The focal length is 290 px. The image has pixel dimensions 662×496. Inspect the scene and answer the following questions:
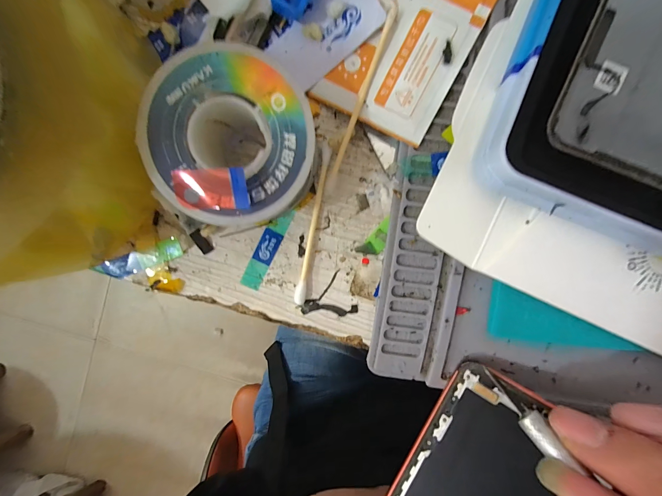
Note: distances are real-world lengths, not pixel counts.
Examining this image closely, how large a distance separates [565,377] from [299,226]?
130 millimetres

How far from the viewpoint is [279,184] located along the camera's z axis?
0.306 feet

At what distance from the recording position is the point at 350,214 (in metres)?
0.12

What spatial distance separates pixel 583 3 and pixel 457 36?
0.04 m

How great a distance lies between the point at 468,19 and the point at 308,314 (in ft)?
0.43

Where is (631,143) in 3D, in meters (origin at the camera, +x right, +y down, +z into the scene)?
(0.098, -0.034, 0.096)

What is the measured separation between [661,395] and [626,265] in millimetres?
63

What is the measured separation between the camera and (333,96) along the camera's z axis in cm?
11.6

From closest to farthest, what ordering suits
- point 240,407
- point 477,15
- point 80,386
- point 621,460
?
1. point 621,460
2. point 477,15
3. point 240,407
4. point 80,386

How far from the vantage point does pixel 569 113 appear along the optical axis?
0.09 metres

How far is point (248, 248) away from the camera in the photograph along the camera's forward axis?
12.6 centimetres

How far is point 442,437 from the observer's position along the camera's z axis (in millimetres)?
118

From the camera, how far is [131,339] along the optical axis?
92.8 centimetres

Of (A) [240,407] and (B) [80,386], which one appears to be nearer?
(A) [240,407]

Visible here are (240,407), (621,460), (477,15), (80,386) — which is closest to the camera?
(621,460)

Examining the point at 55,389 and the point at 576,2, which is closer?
the point at 576,2

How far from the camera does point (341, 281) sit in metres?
0.13

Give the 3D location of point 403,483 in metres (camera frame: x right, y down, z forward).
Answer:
(0.029, 0.095, 0.118)

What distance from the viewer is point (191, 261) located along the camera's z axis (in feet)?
0.41

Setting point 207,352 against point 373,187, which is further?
point 207,352

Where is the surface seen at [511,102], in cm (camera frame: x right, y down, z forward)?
(5.7, -4.6, 9.2)

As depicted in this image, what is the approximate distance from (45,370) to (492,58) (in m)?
1.36

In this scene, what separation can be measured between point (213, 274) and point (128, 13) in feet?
0.36
